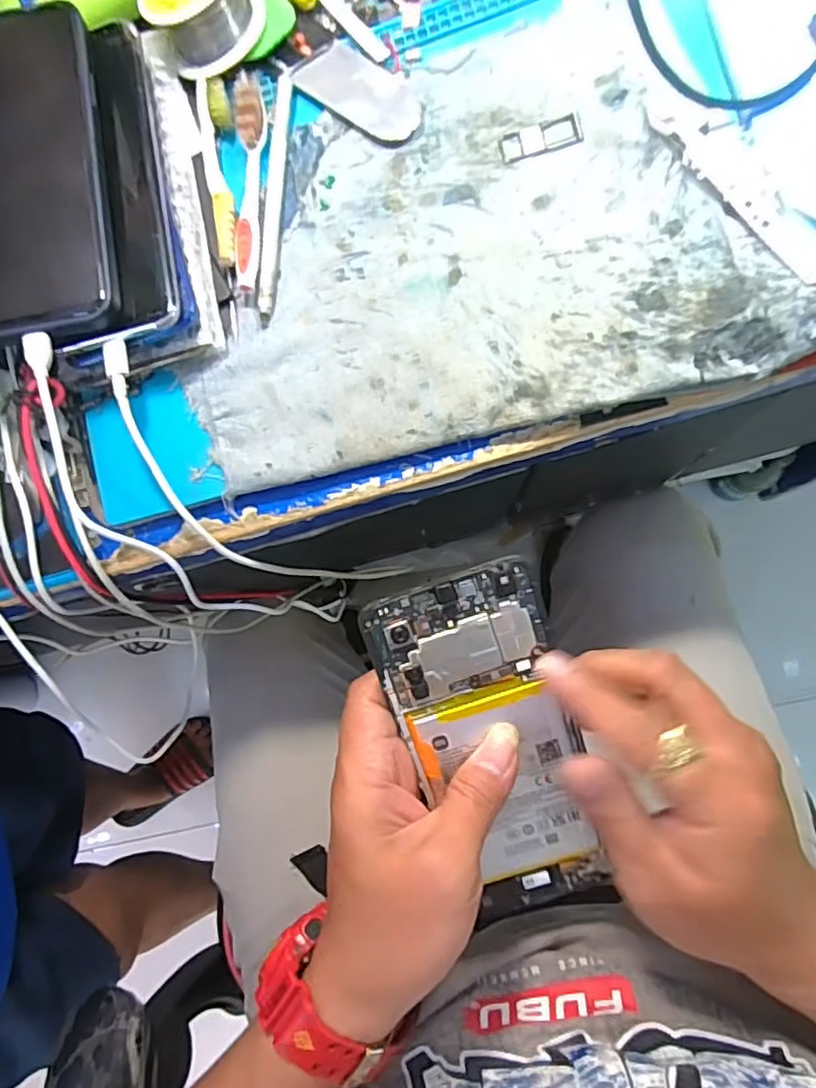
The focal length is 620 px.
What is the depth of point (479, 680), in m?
0.270
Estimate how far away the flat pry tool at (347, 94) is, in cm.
31.4
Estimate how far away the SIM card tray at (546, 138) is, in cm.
30.5
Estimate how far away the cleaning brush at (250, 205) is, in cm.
31.7
